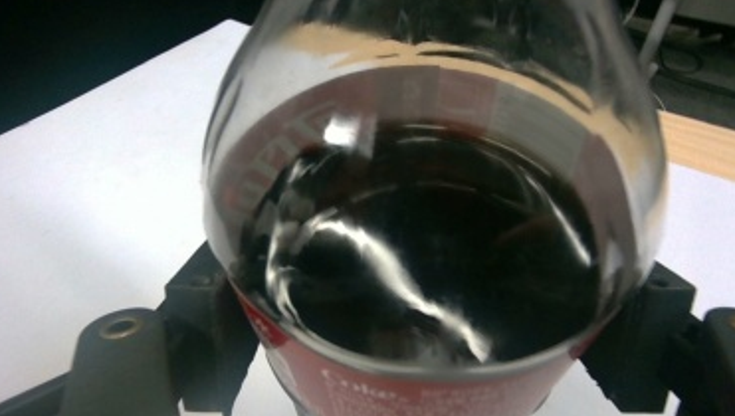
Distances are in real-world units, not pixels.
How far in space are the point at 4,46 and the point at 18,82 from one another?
3.5cm

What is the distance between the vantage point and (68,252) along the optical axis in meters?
0.28

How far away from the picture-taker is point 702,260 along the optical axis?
0.24 meters

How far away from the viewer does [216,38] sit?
1.571 ft

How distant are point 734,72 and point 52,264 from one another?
6.430 ft

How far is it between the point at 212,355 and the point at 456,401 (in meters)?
0.04

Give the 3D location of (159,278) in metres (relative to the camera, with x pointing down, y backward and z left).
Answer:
(0.043, -0.261, 0.127)

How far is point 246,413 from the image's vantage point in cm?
20.3

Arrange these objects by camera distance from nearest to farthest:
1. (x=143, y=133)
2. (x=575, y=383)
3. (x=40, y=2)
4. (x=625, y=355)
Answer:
1. (x=625, y=355)
2. (x=575, y=383)
3. (x=143, y=133)
4. (x=40, y=2)

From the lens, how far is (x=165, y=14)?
54.8cm

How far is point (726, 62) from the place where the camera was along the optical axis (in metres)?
1.52

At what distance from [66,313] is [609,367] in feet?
0.92

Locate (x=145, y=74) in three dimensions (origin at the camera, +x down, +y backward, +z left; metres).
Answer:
(-0.136, -0.435, 0.225)

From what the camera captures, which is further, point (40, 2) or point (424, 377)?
point (40, 2)

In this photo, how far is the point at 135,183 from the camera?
12.70 inches

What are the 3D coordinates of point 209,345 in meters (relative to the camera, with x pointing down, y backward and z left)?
(0.023, -0.073, 0.027)

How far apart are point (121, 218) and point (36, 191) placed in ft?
0.28

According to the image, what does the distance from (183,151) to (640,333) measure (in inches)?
13.41

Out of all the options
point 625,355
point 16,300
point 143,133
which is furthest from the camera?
point 143,133

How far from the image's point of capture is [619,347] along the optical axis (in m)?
0.08

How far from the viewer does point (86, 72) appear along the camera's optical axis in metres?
0.50

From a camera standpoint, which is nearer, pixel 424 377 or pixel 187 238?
pixel 424 377

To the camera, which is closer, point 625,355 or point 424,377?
point 424,377
